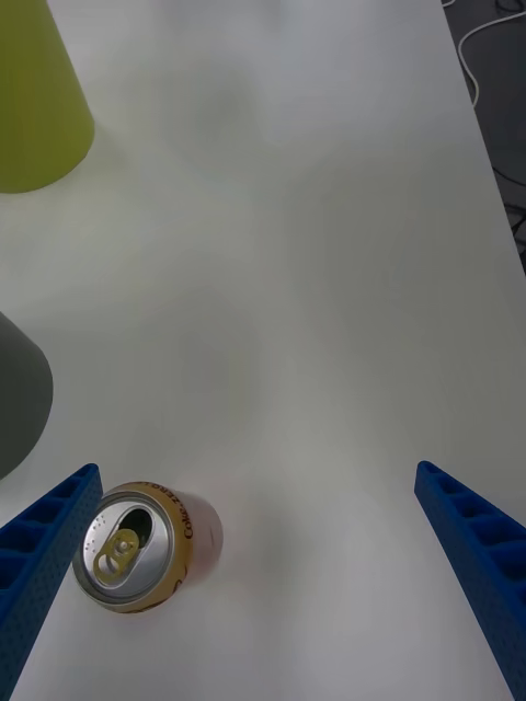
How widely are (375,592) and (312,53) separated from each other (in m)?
0.59

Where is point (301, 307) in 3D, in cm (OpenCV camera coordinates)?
(3.8, -4.2, 40.0)

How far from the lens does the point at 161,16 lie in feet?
1.92

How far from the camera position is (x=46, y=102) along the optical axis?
0.42 meters

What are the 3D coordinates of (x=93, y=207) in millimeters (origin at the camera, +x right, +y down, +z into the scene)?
(-181, -157, 464)

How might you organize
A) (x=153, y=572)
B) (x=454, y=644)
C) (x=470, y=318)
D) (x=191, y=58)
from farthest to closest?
(x=191, y=58) → (x=470, y=318) → (x=454, y=644) → (x=153, y=572)

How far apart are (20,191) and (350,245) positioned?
370 mm

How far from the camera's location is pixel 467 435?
13.66 inches

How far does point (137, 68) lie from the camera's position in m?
0.55

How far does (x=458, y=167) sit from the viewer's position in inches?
17.78

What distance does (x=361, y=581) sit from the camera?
1.026ft

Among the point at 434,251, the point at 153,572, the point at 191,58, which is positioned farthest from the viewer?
the point at 191,58

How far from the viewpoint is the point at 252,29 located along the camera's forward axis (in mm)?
560

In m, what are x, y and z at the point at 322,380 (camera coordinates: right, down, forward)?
(0.053, 0.024, 0.372)

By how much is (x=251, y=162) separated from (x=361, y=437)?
0.32 meters

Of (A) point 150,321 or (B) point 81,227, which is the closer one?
(A) point 150,321

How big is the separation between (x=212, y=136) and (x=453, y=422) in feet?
1.31

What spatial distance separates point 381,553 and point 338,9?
0.65m

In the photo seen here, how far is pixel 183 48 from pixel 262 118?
17.1 centimetres

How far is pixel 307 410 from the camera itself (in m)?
0.36

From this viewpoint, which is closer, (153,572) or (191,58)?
(153,572)

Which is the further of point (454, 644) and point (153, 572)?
point (454, 644)

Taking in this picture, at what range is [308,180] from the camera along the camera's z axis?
45.8 cm
